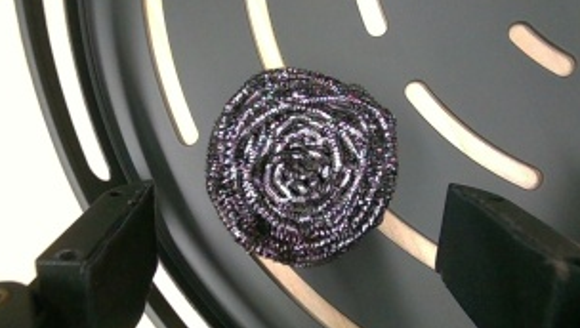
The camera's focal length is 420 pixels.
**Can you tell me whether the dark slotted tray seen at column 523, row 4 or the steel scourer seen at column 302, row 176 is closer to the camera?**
the steel scourer

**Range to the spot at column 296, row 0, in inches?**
6.2 in

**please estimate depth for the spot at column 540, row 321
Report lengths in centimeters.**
6.8 cm

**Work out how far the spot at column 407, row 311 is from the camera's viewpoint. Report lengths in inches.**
6.0 in

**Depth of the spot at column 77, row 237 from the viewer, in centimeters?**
6.6 cm

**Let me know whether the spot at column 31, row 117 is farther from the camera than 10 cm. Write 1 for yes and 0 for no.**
1

